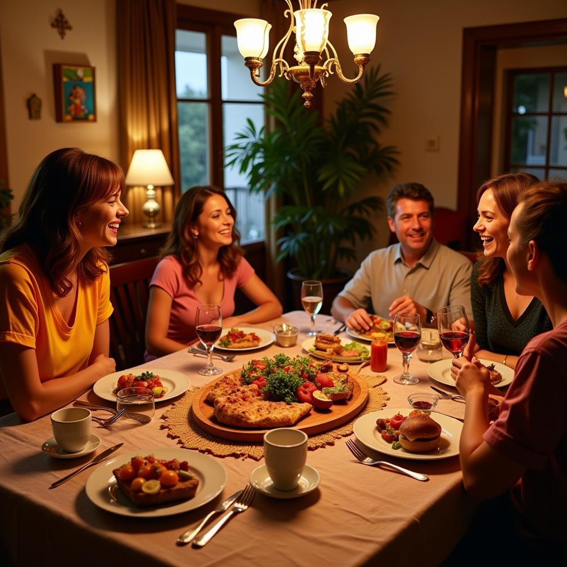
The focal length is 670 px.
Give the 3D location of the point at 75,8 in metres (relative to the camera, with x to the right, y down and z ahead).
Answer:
(-1.29, -1.71, 4.17)

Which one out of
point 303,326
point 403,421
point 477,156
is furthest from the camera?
point 477,156

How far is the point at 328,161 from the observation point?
4.94 m

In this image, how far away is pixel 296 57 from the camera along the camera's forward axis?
83.6 inches

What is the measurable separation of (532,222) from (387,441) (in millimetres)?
580

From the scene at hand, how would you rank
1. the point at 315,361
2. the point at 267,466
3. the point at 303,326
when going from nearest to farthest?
1. the point at 267,466
2. the point at 315,361
3. the point at 303,326

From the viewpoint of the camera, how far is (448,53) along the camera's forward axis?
192 inches

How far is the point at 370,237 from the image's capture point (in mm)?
5219

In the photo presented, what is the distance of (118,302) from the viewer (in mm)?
2754

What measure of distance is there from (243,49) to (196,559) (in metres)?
1.47

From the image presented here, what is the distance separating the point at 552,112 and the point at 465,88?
73cm

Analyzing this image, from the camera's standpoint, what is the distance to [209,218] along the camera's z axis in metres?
2.78

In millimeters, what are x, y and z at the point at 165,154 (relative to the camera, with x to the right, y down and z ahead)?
(-820, -895, 4677)

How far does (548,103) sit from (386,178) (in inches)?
51.3

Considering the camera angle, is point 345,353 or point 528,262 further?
point 345,353

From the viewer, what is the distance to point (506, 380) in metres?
1.90

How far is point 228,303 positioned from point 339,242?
227 cm

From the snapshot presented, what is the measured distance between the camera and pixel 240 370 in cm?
201

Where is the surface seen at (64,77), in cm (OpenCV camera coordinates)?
(-135, -127, 414)

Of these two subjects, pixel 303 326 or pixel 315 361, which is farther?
pixel 303 326

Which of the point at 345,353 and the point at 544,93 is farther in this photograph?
the point at 544,93

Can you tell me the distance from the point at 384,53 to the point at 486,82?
0.80m

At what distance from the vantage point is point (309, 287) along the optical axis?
7.59ft
